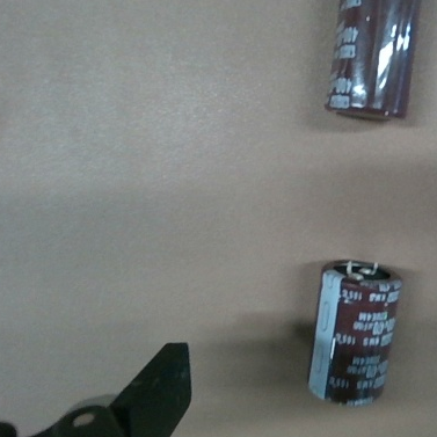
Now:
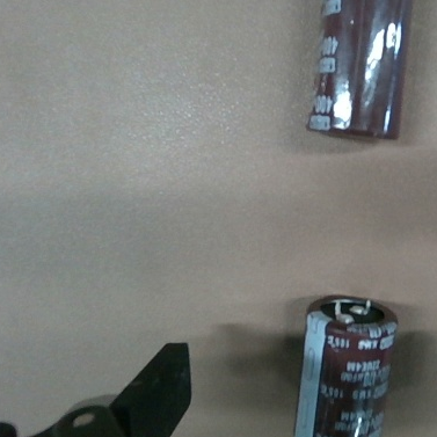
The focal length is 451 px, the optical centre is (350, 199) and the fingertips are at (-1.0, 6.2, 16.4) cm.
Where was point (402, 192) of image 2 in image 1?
[406, 168]
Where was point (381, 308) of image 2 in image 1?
[387, 271]
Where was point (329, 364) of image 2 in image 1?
[343, 314]
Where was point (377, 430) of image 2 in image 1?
[383, 375]
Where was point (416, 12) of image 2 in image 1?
[422, 8]
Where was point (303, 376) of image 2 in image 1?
[317, 328]
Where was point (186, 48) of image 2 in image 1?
[214, 33]
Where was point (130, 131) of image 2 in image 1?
[160, 108]
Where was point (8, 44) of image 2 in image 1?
[48, 25]
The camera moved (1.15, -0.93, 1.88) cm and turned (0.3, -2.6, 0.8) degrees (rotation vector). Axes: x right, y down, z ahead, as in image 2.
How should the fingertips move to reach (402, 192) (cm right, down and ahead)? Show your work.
In image 1: (406, 168)
Lens distortion: small
Corrected for the turn = (406, 168) rotated by (-0.3, 2.6, -0.8) degrees = (426, 169)
Parallax in x = 426 - 402 = 24 px
Pixels from centre = 426 - 350 = 76 px
Depth = (focal length * move right - pixels from centre * move ahead) / parallax = (451 * 1.15 - 76 * 1.88) / 24 = (518.65 - 142.88) / 24 = 375.77 / 24 = 15.7 cm
Right of the camera = (x - centre x) * depth / focal length = (402 - 350) * 15.7 / 451 = 1.8 cm
Down from the camera = (y - centre y) * depth / focal length = (192 - 199) * 15.7 / 451 = -0.2 cm
Offset = (right, down, depth) - fingertips = (1.8, -0.2, 15.7) - (-1.0, 6.2, 16.4) = (2.8, -6.4, -0.7) cm
Would the fingertips close on that exact spot? no
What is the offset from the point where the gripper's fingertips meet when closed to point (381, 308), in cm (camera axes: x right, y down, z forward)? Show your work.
In image 1: (387, 271)
Lens distortion: small
Corrected for the turn = (387, 271) rotated by (-0.3, 2.6, -0.8) degrees = (409, 273)
Parallax in y = 273 - 308 = -35 px
Pixels from centre = 273 - 199 = 74 px
Depth = (focal length * move down - pixels from centre * move ahead) / parallax = (451 * (-0.93) - 74 * 1.88) / (-35) = (-419.43 - 139.12) / (-35) = -558.55 / (-35) = 16.0 cm
Right of the camera = (x - centre x) * depth / focal length = (381 - 350) * 16.0 / 451 = 1.1 cm
Down from the camera = (y - centre y) * depth / focal length = (308 - 199) * 16.0 / 451 = 3.9 cm
Offset = (right, down, depth) - fingertips = (1.1, 3.9, 16.0) - (-1.0, 6.2, 16.4) = (2.1, -2.3, -0.4) cm
Would the fingertips close on that exact spot? no
